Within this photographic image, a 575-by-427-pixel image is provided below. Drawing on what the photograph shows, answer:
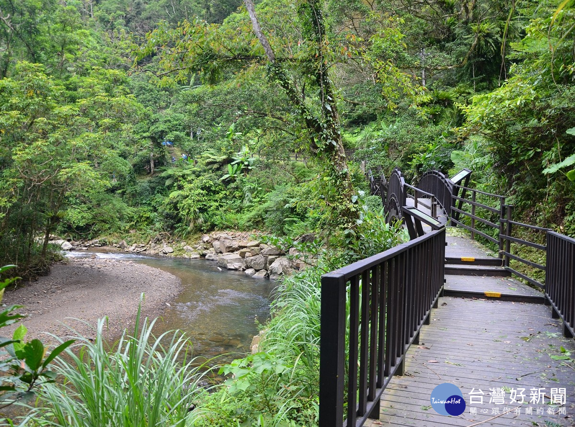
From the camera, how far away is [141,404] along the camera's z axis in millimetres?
2342

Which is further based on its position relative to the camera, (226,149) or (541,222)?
(226,149)

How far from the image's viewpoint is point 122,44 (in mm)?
6863

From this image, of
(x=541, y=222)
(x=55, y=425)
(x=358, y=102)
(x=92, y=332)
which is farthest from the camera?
(x=358, y=102)

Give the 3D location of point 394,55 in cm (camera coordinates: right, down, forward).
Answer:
(356, -523, 1254)

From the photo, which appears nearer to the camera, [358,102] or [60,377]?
[60,377]

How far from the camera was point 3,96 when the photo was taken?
11.3m

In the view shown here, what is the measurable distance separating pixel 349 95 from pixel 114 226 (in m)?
16.3

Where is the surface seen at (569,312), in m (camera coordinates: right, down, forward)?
(2.76, 0.97, 3.69)

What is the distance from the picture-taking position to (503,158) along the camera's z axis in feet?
28.1

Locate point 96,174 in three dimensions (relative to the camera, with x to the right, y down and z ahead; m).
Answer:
(-6.36, -1.31, 12.59)

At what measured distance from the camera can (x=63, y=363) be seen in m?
2.40

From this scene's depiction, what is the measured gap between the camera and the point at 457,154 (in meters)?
13.4

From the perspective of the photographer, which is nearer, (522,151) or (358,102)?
(522,151)

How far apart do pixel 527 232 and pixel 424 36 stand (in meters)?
13.9

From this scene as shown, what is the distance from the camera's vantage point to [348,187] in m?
5.94

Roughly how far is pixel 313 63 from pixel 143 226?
72.4 feet

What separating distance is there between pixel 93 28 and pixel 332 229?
4076cm

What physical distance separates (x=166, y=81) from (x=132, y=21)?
153ft

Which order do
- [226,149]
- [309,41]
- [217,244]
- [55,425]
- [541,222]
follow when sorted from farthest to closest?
[226,149] → [217,244] → [541,222] → [309,41] → [55,425]

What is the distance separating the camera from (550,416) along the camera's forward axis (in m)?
2.47

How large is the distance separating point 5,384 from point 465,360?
3.42 m

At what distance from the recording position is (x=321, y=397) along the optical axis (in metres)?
1.63
